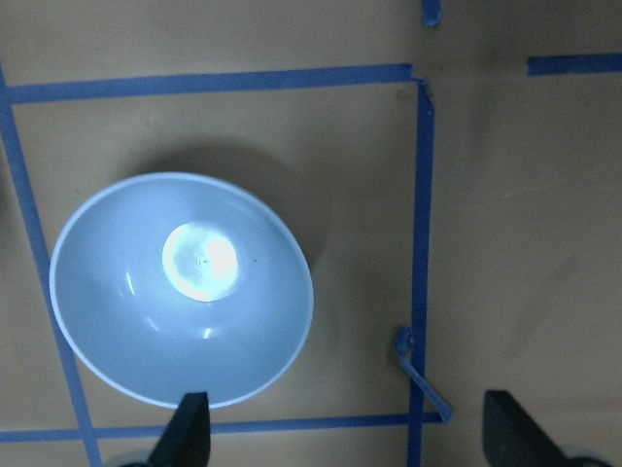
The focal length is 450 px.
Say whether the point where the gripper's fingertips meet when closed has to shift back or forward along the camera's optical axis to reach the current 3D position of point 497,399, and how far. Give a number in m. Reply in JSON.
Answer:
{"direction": "back", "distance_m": 0.024}

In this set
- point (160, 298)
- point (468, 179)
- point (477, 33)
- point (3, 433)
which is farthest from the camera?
point (3, 433)

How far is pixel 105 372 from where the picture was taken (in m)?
0.25

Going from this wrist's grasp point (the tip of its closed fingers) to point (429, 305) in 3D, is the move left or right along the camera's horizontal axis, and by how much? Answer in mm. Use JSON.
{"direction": "right", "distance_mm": 63}

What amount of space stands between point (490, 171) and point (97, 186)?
23.4 cm

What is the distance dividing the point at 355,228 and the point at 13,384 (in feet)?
0.87

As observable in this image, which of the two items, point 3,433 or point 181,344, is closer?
point 181,344

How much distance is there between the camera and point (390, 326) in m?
0.30

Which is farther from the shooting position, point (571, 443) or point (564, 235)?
point (571, 443)

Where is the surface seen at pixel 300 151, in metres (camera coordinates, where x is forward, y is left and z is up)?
(0.261, 0.008, 0.047)

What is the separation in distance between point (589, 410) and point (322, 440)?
196 millimetres

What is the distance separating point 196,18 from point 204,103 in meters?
0.04

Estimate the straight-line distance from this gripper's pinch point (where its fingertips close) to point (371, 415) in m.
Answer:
0.18

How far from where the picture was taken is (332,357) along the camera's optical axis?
31.0 centimetres

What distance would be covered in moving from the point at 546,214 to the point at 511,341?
91mm

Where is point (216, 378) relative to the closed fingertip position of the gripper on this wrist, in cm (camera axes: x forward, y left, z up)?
(10.9, 7.1, -2.9)

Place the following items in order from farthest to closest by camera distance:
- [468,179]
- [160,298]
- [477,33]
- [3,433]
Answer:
1. [3,433]
2. [160,298]
3. [468,179]
4. [477,33]

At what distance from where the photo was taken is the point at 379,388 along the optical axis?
1.043ft

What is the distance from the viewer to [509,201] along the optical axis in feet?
0.89

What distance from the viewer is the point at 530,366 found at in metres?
0.31

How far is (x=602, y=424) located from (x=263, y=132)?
322 mm

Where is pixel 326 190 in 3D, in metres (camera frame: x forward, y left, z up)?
(0.269, -0.006, 0.025)

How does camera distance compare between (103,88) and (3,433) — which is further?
(3,433)

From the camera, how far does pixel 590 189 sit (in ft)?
0.89

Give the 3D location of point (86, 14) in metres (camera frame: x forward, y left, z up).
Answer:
(0.236, 0.121, 0.115)

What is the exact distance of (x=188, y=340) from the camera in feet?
0.95

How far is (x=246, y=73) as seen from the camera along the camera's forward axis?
0.25 metres
